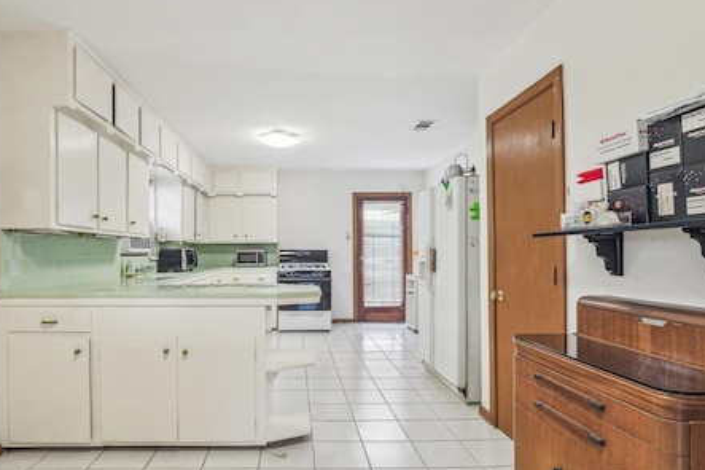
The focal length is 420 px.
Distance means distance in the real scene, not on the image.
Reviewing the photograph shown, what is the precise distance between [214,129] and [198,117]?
0.40 m

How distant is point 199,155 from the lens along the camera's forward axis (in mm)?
5177

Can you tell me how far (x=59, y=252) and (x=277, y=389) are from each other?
2010 millimetres

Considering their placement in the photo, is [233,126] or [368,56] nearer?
[368,56]

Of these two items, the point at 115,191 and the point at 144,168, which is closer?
the point at 115,191

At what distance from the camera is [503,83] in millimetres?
2854

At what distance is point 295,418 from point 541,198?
1.97 meters

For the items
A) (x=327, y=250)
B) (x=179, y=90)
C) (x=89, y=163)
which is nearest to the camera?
(x=89, y=163)

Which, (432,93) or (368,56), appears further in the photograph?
(432,93)

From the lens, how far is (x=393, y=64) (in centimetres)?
297

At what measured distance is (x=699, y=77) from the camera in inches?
60.5

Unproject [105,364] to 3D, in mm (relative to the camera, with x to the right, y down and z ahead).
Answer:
(-1451, 756, 2267)

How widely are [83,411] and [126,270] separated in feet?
5.99

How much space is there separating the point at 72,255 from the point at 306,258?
373 cm

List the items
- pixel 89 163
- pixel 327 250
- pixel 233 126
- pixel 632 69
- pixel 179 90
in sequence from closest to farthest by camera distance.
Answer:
pixel 632 69 < pixel 89 163 < pixel 179 90 < pixel 233 126 < pixel 327 250

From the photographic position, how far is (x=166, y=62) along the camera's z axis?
108 inches

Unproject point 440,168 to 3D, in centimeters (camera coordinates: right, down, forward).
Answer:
(121, -94, 625)

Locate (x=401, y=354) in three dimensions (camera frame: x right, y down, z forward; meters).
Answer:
(0.54, 1.38, 4.82)

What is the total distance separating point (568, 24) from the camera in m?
2.23

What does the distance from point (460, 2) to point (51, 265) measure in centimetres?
298

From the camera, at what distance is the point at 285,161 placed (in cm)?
587

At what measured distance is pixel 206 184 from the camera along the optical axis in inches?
217

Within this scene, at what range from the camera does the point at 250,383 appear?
2.37 m
